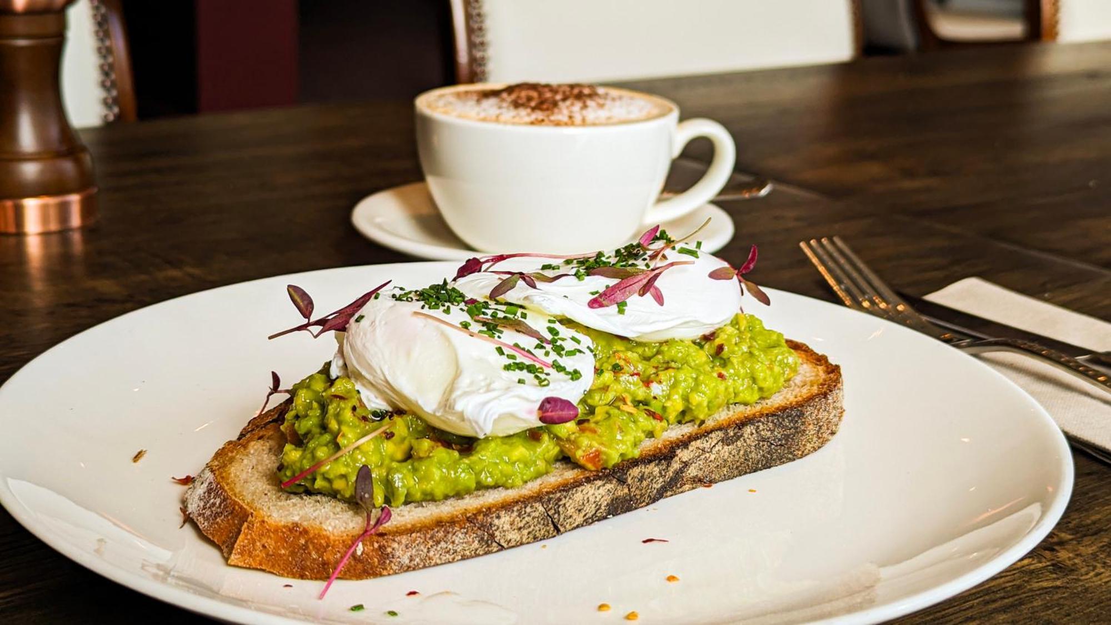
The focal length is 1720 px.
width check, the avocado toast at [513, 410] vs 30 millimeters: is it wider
yes
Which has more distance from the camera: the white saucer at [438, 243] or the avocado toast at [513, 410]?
the white saucer
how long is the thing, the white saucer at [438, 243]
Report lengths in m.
0.152 meters
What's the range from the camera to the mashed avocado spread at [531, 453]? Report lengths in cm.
43.9 centimeters
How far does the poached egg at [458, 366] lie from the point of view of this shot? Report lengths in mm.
428 millimeters
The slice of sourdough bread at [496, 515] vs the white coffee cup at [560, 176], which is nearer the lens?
the slice of sourdough bread
